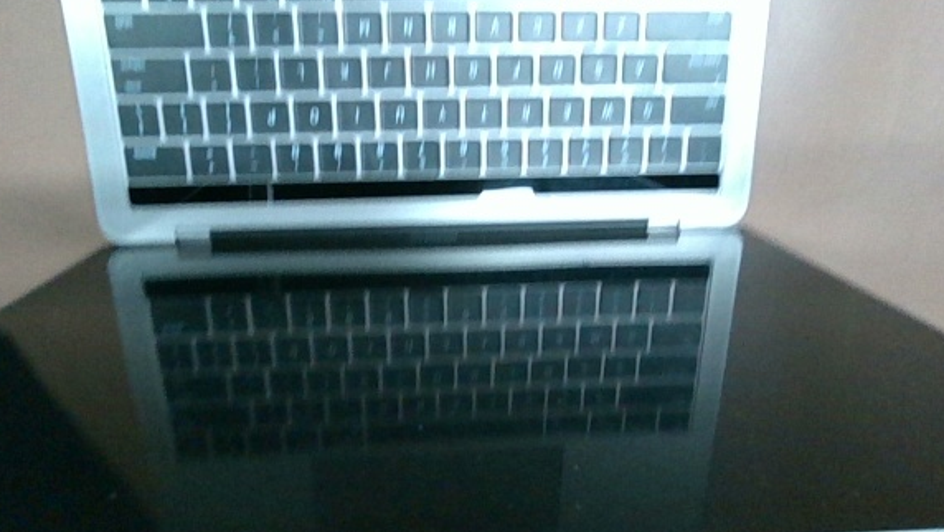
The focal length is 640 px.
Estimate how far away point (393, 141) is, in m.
0.286
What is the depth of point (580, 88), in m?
0.286
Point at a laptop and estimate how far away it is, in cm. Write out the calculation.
Pixel: (330, 37)
Edges: (70, 43), (763, 43)
Apparent size = 763 − 70 = 693 px
Actual size ≈ 30.1 cm
Distance = focal length × actual size ÷ apparent size = 640 × 30.1 ÷ 693 = 27.8 cm
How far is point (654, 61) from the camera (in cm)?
28.4
